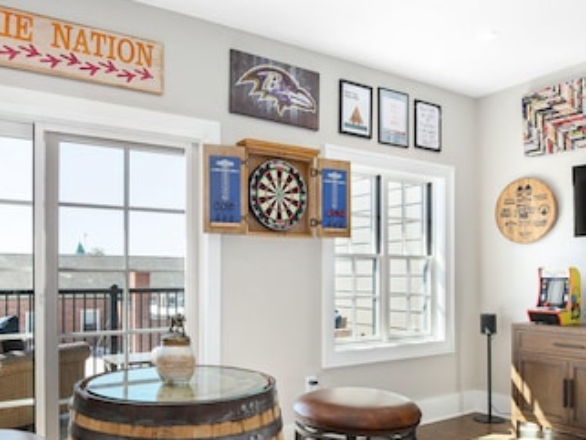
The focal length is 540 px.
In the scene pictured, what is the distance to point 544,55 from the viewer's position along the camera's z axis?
4.16 metres

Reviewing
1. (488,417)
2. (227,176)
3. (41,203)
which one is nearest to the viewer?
(41,203)

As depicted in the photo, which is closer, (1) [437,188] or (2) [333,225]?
(2) [333,225]

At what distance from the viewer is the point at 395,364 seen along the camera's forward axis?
4155 mm

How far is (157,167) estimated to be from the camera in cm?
324

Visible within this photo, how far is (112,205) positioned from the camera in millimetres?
3041

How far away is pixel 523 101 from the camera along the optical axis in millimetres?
4629

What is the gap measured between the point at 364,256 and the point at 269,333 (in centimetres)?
113

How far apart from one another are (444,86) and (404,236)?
1.28 meters

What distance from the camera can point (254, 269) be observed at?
3.47m

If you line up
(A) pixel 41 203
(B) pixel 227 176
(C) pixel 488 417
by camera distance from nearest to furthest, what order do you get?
(A) pixel 41 203 → (B) pixel 227 176 → (C) pixel 488 417

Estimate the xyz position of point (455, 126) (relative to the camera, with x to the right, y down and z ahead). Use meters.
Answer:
(1.38, -0.77, 4.83)

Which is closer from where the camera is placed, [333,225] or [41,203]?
[41,203]

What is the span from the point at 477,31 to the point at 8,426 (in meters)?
3.66

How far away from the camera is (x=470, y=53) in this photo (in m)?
4.07

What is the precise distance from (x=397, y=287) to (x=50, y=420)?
9.38 feet

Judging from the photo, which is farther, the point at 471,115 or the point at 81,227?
the point at 471,115

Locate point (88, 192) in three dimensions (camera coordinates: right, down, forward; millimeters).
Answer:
(-1149, -144, 2972)

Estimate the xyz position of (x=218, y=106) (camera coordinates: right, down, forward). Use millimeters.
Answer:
(-474, -685, 3416)

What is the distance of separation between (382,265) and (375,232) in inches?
10.6

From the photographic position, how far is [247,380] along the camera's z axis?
152cm

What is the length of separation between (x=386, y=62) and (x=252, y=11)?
125cm

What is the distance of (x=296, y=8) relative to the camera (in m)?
3.33
